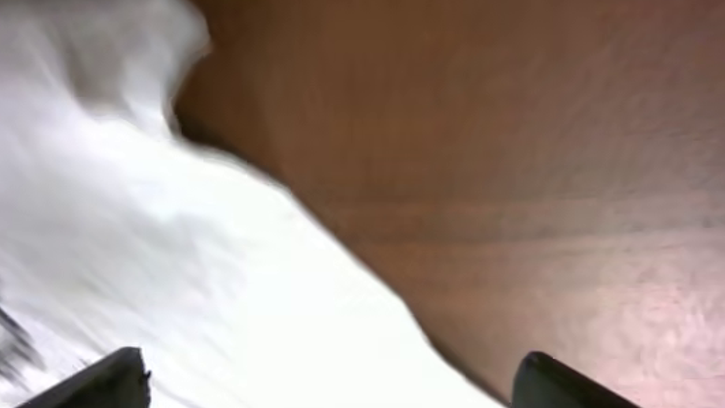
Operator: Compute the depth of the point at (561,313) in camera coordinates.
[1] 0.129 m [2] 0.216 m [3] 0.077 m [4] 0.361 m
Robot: 2
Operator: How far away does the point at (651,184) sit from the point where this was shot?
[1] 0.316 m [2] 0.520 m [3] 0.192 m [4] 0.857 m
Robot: 3
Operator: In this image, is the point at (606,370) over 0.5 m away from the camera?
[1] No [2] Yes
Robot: 1
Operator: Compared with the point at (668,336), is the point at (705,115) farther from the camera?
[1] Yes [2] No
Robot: 2
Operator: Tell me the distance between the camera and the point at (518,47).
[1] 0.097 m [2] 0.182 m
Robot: 2
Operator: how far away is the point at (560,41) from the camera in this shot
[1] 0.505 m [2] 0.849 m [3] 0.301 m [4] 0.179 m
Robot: 4
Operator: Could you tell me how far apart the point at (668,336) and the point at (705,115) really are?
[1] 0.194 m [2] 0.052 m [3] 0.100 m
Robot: 3
